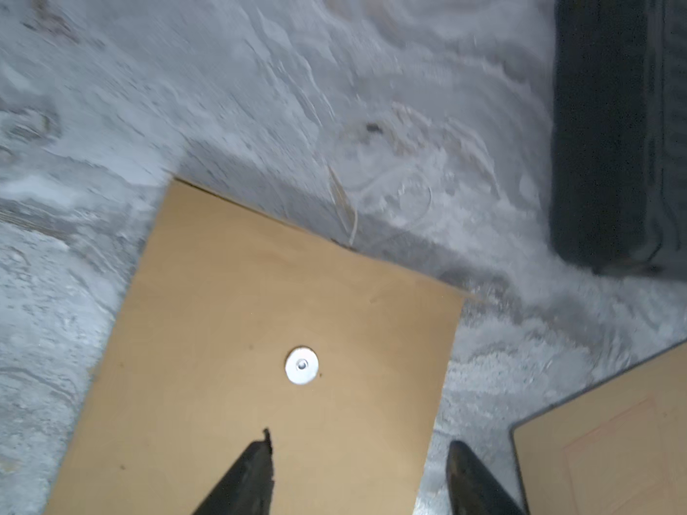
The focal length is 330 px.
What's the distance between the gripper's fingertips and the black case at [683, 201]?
About 32.9 cm.
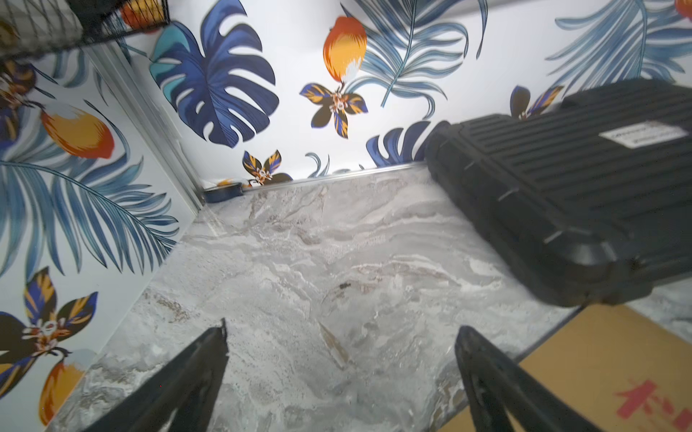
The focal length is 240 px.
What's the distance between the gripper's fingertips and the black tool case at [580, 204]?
About 26.2 cm.
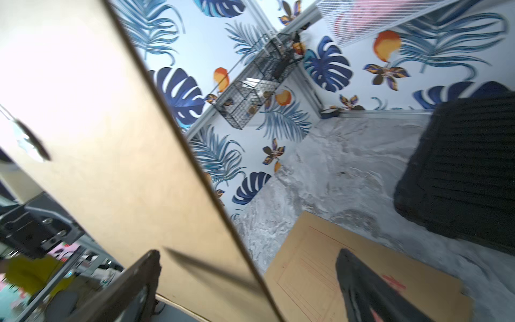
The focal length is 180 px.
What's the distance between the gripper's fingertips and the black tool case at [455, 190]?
About 40.6 cm.
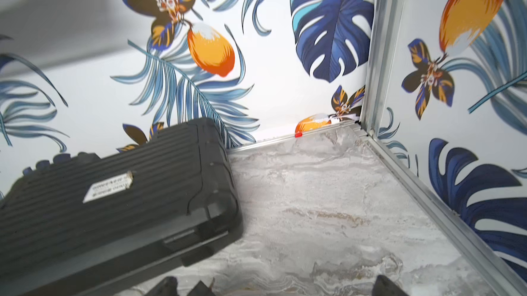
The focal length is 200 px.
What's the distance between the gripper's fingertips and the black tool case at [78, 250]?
About 27.0 cm.
